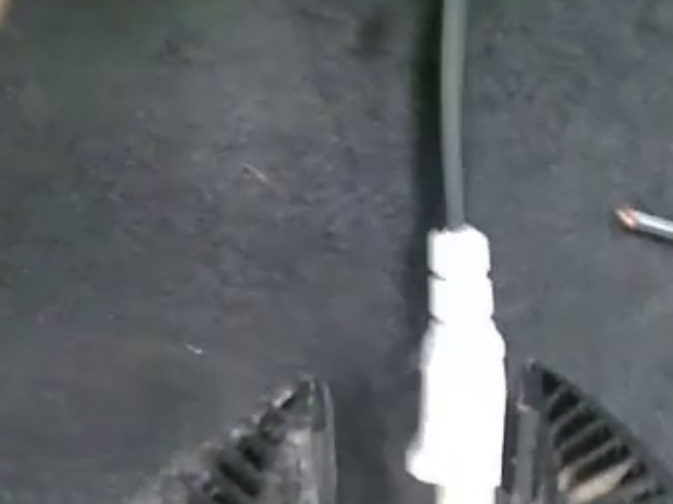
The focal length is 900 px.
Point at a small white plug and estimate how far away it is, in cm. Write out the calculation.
Location: (478, 369)
Edge pixels: (423, 389), (505, 394)
Apparent size = √((505 - 423)² + (394 - 389)²) = 82 px
Actual size ≈ 1.4 cm
Depth = focal length · actual size / apparent size = 900 · 1.4 / 82 = 15.4 cm
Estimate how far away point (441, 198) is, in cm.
14.8
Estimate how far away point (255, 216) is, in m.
0.146
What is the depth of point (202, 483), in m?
0.105
